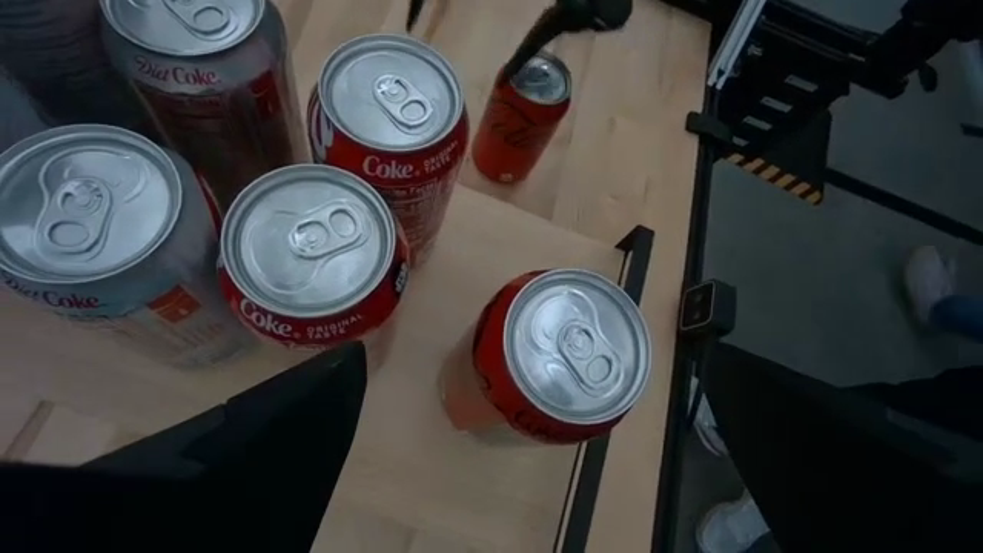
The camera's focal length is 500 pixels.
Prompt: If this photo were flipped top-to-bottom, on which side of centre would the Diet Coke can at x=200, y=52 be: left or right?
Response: left

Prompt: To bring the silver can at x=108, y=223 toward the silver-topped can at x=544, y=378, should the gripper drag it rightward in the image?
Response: yes

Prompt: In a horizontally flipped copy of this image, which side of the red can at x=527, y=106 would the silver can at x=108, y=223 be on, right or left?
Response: right

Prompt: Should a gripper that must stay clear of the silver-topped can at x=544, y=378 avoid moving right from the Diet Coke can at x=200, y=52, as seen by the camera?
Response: yes

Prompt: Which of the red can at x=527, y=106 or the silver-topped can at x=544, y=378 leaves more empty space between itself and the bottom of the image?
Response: the red can

